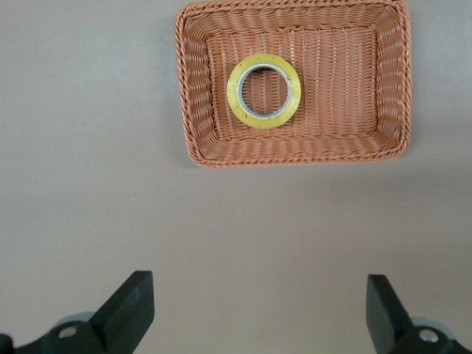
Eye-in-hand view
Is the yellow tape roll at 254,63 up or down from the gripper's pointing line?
up
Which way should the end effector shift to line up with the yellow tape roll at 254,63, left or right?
left
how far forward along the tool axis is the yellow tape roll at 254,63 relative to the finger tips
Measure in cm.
39.1
